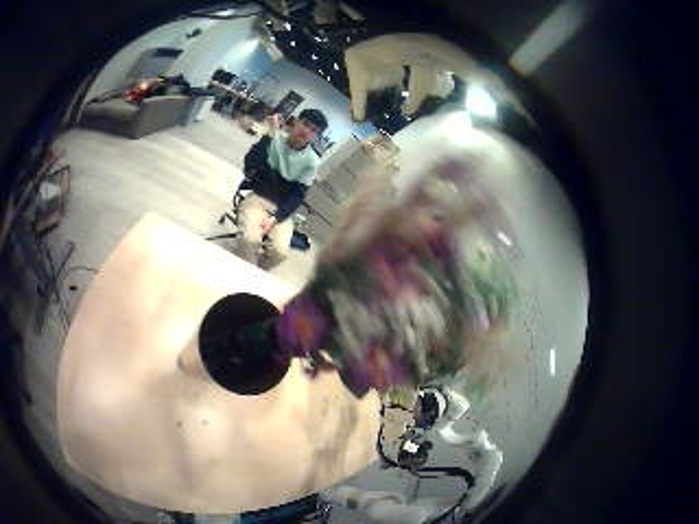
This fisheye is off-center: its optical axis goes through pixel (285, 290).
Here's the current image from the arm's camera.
camera-nearest of pixel (208, 193) and pixel (254, 162) = pixel (254, 162)
Euclidean pixel (245, 147)–pixel (304, 212) = 131 cm
pixel (245, 147) distance from viewpoint = 178 cm
pixel (304, 212) z-depth = 203 cm
